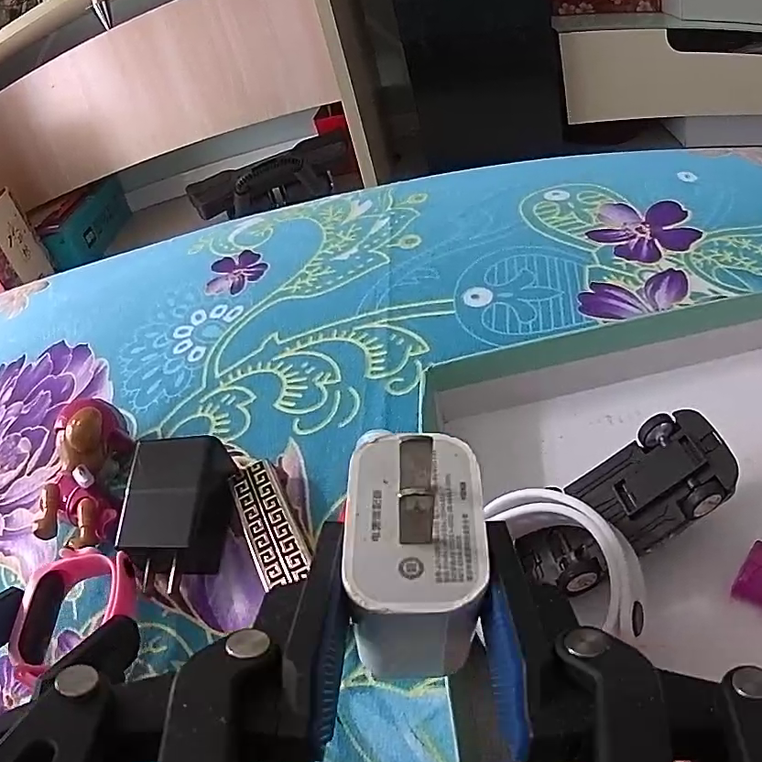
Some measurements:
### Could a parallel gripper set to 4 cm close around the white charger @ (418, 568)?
yes

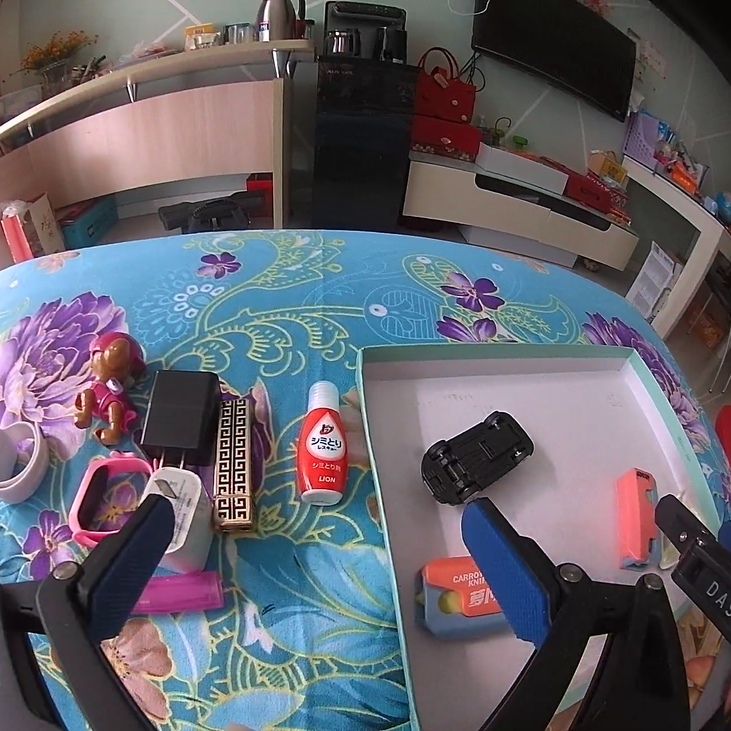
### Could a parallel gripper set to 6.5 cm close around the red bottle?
yes

